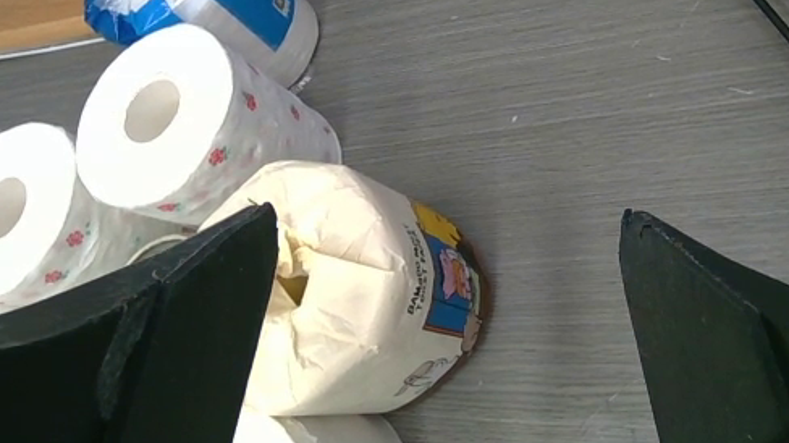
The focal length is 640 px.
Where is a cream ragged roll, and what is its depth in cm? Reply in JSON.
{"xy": [379, 303], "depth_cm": 26.2}
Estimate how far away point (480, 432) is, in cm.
33.9
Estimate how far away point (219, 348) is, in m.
0.12
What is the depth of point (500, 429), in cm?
33.6
